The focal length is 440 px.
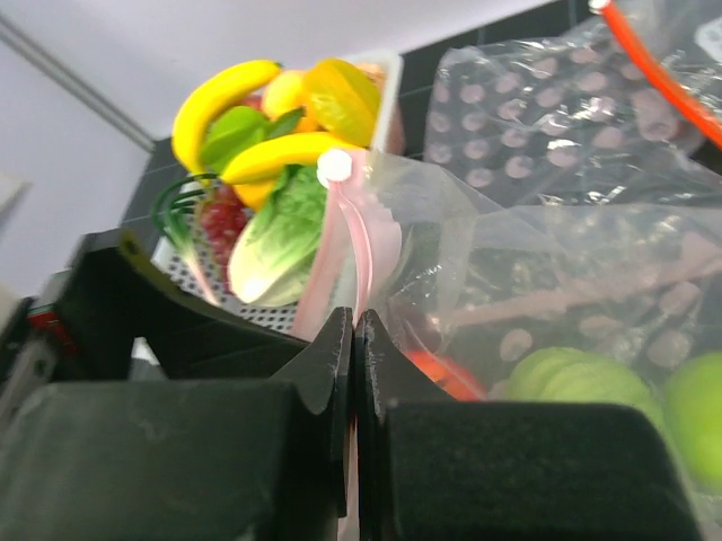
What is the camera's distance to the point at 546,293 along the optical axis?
0.340 m

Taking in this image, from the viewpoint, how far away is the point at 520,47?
0.495m

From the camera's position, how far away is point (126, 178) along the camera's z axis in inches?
33.78

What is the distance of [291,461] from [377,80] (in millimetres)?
450

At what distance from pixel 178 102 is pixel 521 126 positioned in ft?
2.069

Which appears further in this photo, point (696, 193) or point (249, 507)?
point (696, 193)

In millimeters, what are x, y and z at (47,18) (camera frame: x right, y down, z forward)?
(-489, -391, 680)

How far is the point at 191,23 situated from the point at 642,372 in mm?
717

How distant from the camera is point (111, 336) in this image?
181 mm

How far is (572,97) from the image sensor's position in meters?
0.436

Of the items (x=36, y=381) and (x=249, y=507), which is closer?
(x=249, y=507)

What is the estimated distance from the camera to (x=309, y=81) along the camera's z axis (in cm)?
42.4

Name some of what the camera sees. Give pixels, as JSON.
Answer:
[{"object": "narrow pale pink zipper strip", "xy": [362, 254]}]

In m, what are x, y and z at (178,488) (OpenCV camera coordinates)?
(-0.012, 0.015, 0.030)

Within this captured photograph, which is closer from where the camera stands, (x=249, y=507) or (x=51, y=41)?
(x=249, y=507)

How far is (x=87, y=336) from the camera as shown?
164 mm

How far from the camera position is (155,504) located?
0.095 feet

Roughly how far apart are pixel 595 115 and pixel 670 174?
0.313 ft
